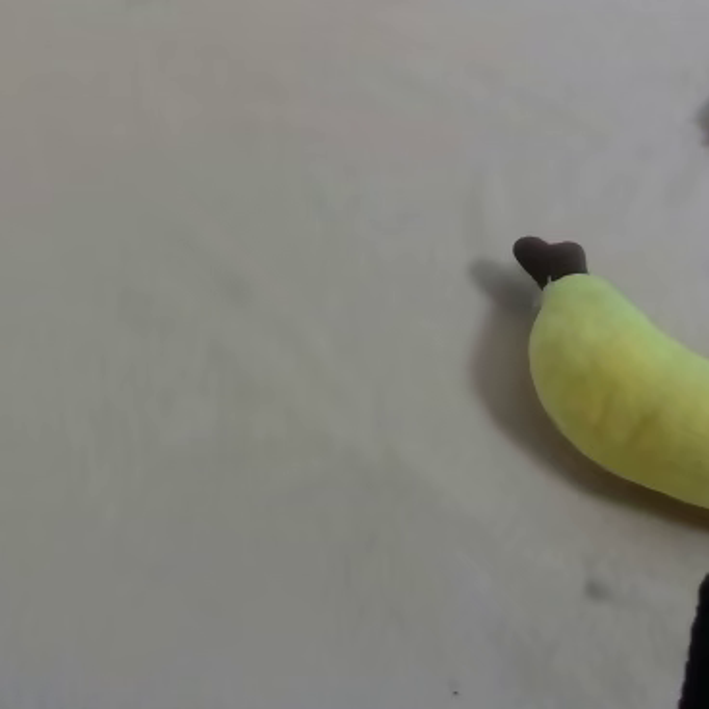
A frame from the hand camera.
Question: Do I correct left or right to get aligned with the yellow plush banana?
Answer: Right.

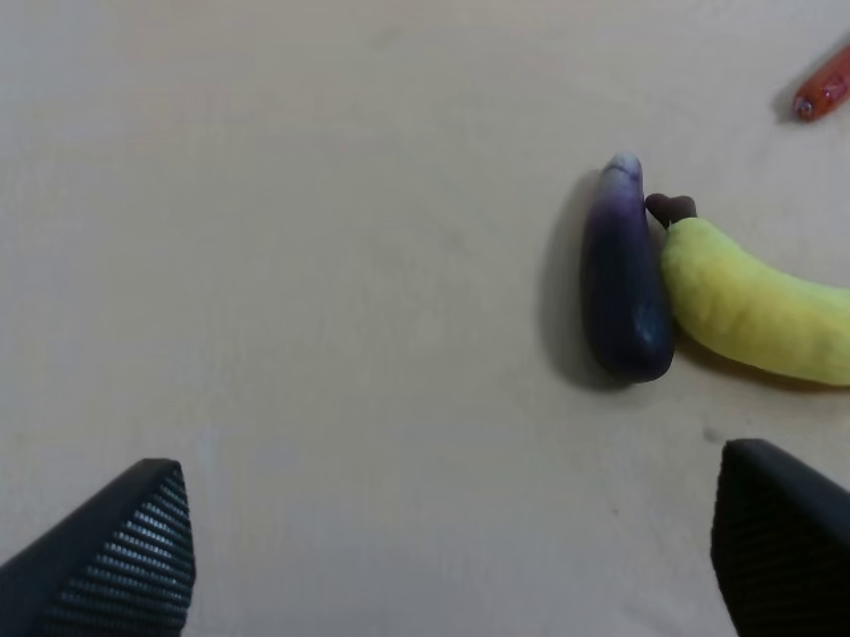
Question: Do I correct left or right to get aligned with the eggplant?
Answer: Right.

